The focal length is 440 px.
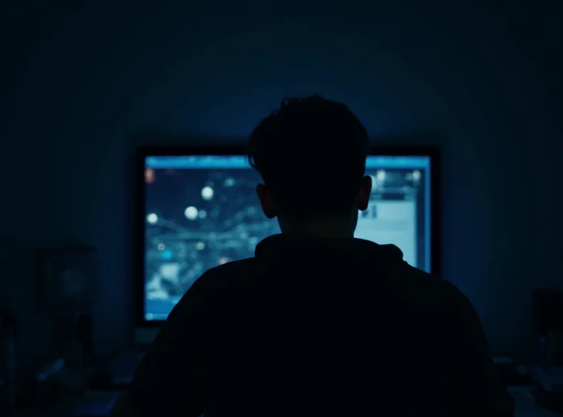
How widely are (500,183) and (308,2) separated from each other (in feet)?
3.52

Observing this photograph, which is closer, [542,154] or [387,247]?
[387,247]

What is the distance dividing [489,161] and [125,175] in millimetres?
1485

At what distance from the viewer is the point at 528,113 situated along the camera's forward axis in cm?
179

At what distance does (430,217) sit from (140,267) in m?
1.10

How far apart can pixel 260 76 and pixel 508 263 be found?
4.16 ft

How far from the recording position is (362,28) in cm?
181

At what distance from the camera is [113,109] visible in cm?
183

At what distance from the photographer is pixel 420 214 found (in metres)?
1.67

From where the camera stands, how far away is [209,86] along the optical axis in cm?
182

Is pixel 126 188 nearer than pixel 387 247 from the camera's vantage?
No

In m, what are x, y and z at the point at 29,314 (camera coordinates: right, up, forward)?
(-1.04, -0.44, 1.85)

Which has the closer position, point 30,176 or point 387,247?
point 387,247

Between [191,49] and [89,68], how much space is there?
17.0 inches

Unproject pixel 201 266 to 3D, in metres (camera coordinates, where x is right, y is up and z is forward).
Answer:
(-0.30, -0.22, 1.68)

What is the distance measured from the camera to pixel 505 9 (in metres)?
1.79

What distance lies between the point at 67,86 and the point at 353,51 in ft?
3.88

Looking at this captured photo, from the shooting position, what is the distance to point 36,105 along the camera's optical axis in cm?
184

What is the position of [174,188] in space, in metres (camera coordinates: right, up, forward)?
(-0.41, 0.08, 1.69)

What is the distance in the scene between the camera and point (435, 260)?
1656 millimetres

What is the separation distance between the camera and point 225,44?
1818mm
